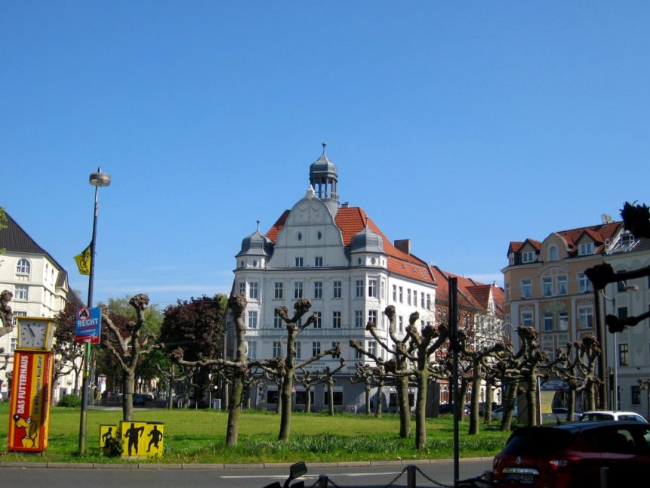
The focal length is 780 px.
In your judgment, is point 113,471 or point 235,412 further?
point 235,412

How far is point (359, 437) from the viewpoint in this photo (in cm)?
2759

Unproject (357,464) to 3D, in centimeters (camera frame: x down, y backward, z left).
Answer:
(630, -2213, -93)

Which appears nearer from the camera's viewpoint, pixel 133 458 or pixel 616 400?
pixel 133 458

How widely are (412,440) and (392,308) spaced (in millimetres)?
7391

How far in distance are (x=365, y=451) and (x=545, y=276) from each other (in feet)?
188

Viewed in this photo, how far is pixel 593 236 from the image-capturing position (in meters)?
75.0

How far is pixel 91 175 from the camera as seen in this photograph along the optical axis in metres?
22.3

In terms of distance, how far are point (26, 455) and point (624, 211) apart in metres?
17.1

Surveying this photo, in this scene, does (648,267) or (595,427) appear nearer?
(648,267)

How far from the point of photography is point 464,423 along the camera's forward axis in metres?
47.1

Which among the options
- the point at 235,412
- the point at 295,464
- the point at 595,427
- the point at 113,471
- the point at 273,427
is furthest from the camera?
the point at 273,427

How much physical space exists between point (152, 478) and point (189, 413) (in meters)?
38.9

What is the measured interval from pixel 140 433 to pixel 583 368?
32564mm

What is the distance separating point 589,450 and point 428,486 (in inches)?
248

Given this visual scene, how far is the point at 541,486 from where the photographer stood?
1155cm

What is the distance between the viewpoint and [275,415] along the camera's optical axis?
5839cm

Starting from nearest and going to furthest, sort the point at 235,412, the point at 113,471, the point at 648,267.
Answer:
1. the point at 648,267
2. the point at 113,471
3. the point at 235,412

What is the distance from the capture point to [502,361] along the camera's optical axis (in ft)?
128

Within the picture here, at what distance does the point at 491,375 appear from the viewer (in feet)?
150

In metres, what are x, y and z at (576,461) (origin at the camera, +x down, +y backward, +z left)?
(3.23, -11.50, -3.74)

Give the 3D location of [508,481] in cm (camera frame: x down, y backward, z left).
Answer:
(367, -1193, -283)

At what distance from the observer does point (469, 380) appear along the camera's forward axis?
50.4m
